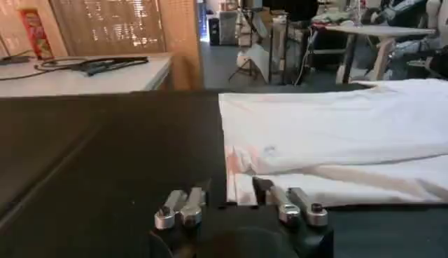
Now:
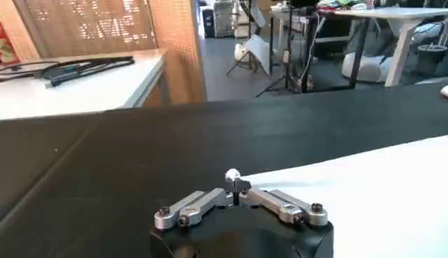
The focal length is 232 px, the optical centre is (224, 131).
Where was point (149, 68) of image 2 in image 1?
[159, 67]
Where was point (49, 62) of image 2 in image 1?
[79, 59]
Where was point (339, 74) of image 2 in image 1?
[333, 83]
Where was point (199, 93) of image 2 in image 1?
hidden
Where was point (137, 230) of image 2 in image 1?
[157, 141]
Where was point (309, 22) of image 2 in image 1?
[303, 35]
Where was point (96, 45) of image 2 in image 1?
[115, 47]
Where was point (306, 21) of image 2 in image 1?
[300, 33]
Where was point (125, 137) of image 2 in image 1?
[146, 106]
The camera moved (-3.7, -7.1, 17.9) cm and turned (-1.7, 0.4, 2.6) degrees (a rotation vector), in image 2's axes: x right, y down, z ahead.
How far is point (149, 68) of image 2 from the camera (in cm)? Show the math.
In image 1: (159, 67)
Lens distortion: small
With the camera's turn undone = (159, 67) rotated by (1.7, -0.4, -2.6) degrees = (154, 62)
Parallax in y = 62 − 68 = -6 px, too small to triangulate
Estimated depth ≈ 66.3 cm
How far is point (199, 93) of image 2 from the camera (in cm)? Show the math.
In image 1: hidden, so can't triangulate
Estimated depth ≈ 88.0 cm
